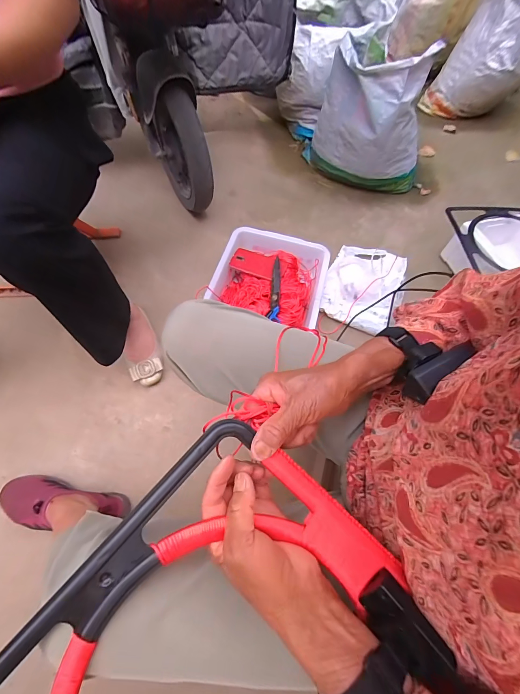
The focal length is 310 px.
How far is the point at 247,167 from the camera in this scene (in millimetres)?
1231

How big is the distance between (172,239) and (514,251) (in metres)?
1.174

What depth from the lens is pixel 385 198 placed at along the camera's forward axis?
1198 mm

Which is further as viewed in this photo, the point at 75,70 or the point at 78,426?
the point at 75,70

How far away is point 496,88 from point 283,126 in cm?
93.3

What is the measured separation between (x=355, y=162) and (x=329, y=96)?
0.783ft

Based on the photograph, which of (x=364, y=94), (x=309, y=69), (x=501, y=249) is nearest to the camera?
(x=364, y=94)

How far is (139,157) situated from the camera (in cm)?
120.1

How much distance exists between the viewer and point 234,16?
102.5 centimetres

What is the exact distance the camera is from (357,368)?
0.980 ft

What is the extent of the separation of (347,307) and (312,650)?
826 millimetres

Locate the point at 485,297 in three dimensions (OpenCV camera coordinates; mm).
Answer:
(224, -49, 303)

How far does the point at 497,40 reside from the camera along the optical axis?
48.57 inches

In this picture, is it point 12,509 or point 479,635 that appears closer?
point 479,635

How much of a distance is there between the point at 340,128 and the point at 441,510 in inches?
46.89

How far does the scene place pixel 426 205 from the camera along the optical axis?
47.14 inches

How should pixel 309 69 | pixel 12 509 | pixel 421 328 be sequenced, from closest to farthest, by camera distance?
pixel 421 328 → pixel 12 509 → pixel 309 69

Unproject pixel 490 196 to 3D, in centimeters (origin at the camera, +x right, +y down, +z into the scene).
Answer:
(99.5, -65.1, 131.9)

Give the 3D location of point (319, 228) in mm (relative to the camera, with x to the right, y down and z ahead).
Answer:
(222, -441, 1139)

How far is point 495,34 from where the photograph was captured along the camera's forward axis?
1235mm

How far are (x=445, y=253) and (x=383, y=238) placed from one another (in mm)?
214

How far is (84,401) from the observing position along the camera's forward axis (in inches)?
29.78

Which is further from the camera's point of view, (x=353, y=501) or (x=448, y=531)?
(x=353, y=501)
